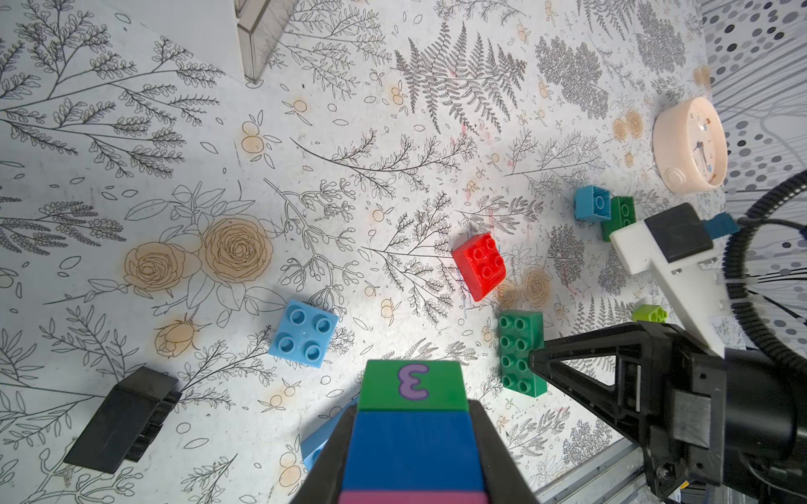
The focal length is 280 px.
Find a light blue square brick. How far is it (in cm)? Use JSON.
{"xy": [303, 334], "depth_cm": 17.3}
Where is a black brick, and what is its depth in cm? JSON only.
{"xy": [127, 418], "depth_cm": 12.8}
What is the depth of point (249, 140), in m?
0.185
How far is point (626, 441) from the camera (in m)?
0.334
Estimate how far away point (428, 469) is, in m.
0.063
